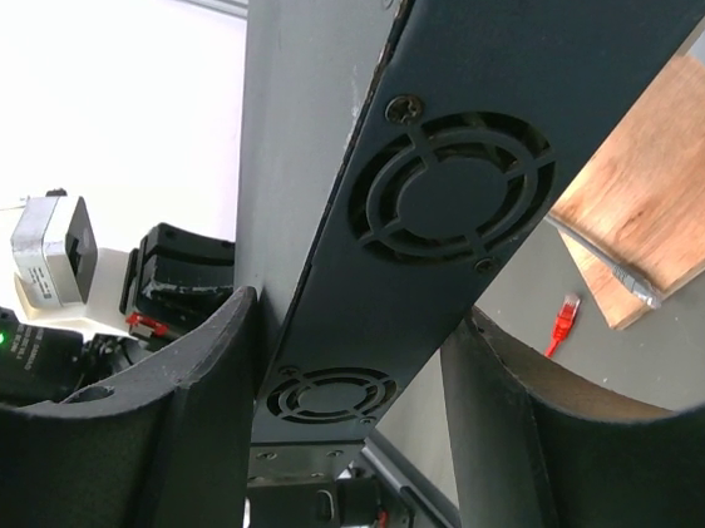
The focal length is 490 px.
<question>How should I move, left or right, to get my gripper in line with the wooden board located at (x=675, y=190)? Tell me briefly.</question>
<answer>Looks like right.</answer>
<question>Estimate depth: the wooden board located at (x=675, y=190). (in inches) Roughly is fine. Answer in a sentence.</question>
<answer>Its depth is about 14 inches.</answer>
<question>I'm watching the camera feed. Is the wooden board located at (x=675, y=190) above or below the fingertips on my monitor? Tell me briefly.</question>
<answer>The wooden board located at (x=675, y=190) appears above the fingertips in the picture.</answer>
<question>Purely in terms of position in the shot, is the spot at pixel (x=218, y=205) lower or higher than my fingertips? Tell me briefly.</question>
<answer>In the shot, the spot at pixel (x=218, y=205) appears higher than the fingertips.</answer>
